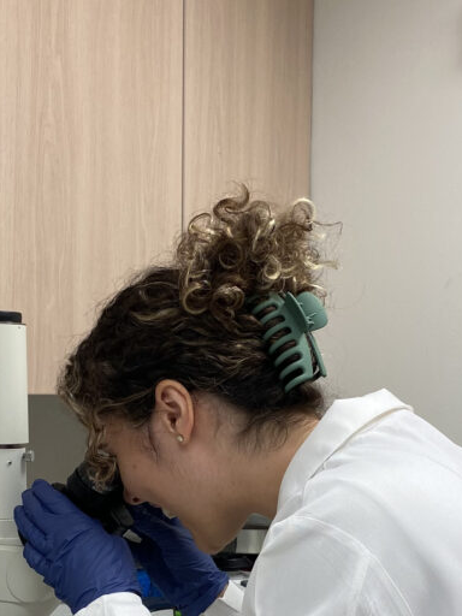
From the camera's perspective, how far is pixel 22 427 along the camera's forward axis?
1.18 meters

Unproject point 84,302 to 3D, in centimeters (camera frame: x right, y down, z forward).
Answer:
(-24, -1, 158)

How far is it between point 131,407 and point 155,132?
759 millimetres

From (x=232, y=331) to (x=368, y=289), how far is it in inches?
49.5

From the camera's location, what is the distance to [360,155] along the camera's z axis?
2.30m

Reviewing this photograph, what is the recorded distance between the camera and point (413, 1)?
2.25m

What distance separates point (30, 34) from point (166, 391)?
678 mm

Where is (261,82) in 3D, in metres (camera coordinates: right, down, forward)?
(0.06, -0.46, 2.11)

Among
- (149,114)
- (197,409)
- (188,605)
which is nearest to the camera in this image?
(197,409)

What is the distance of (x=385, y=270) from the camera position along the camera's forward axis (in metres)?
2.25

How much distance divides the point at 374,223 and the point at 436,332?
0.29m

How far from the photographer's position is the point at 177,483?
3.62 feet

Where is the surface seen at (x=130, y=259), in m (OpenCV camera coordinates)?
(-0.17, -0.08, 1.69)

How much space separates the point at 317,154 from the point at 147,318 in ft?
4.42

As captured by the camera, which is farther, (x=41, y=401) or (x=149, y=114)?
(x=41, y=401)

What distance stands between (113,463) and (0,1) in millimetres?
696

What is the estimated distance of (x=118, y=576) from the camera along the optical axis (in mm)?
1089

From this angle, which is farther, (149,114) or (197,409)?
(149,114)

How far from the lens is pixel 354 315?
2.29 m

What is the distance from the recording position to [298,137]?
2286 millimetres

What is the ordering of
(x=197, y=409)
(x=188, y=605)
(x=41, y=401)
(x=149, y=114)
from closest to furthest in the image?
(x=197, y=409) < (x=188, y=605) < (x=149, y=114) < (x=41, y=401)

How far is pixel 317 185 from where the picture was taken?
92.3 inches

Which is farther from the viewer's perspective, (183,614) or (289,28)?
(289,28)
